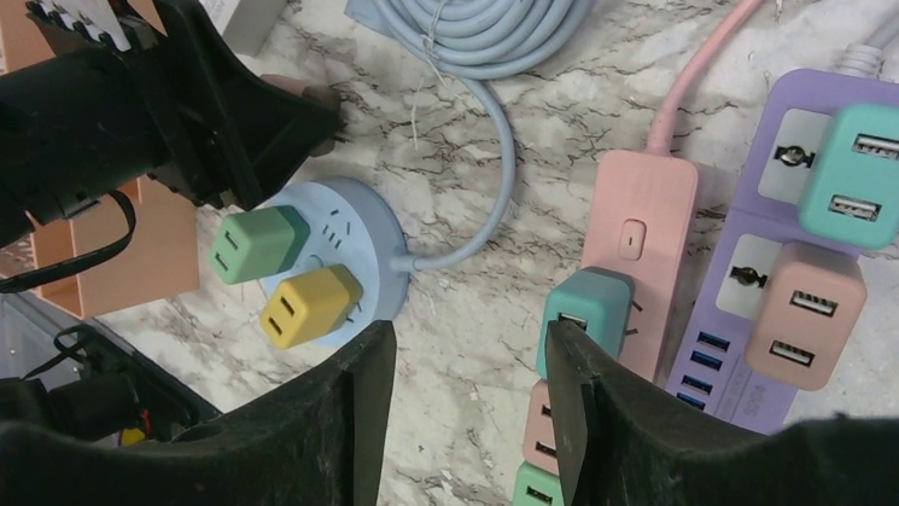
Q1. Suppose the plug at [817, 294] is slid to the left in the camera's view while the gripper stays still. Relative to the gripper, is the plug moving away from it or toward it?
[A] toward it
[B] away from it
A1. [A]

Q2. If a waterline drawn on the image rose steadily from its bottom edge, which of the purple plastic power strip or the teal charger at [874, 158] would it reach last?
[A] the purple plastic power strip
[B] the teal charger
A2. [B]

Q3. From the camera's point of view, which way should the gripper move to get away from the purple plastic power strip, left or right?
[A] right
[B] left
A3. [B]

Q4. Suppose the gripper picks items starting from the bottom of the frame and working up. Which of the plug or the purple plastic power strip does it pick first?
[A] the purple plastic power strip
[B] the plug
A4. [A]

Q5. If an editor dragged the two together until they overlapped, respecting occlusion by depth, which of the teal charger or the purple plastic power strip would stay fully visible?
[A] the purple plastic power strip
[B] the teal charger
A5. [B]

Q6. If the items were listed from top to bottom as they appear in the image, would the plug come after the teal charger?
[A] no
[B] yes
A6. [B]

